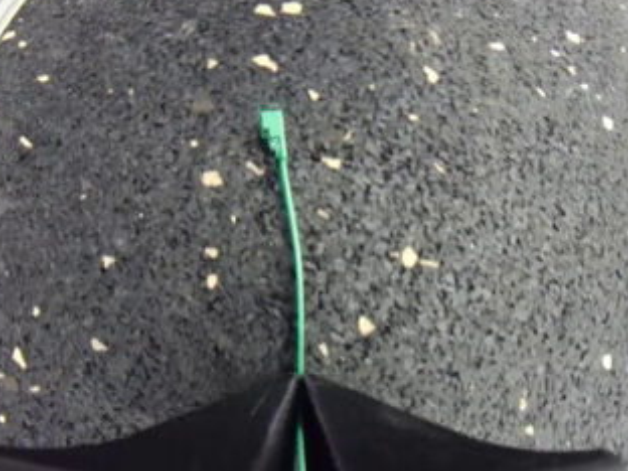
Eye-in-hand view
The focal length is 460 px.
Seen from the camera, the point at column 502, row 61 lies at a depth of 13.7cm.
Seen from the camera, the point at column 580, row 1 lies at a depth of 14.8cm.
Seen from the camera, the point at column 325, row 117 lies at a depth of 12.8cm.
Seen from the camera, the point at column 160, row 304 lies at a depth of 11.5cm.
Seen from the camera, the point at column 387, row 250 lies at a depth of 12.2cm.
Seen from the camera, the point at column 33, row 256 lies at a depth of 11.4cm.
